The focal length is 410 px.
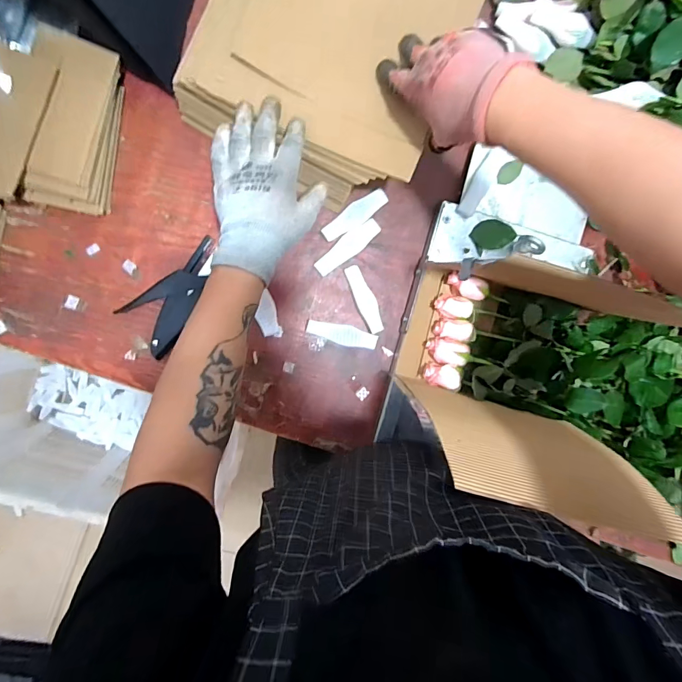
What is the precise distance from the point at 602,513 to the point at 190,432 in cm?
35.4

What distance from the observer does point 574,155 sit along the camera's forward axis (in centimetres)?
27.0

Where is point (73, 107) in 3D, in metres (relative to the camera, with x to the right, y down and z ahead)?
(-0.275, -0.241, 0.423)

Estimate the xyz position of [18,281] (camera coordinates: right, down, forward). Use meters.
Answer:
(-0.377, -0.069, 0.484)

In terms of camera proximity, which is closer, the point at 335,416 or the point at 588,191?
the point at 588,191

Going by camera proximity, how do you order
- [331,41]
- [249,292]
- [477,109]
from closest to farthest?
[477,109], [249,292], [331,41]

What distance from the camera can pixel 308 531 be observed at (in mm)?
288

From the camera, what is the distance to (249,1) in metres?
0.40

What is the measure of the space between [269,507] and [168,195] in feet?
1.23

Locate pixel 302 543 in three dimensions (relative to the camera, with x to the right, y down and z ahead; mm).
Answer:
(-25, 135, 276)

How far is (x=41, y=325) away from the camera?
19.41 inches

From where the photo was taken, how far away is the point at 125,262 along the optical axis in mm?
491

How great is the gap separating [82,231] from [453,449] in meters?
0.48

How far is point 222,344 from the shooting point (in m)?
0.36

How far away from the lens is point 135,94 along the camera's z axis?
47.2cm

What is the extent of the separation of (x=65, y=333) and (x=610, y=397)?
2.233 feet

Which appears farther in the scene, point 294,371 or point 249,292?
point 294,371

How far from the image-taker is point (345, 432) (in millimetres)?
548

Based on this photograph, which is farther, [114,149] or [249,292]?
[114,149]

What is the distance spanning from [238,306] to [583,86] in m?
0.50

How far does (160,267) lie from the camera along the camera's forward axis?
499mm

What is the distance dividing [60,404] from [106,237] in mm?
1031

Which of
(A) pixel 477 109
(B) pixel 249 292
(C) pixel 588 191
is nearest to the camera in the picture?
(C) pixel 588 191
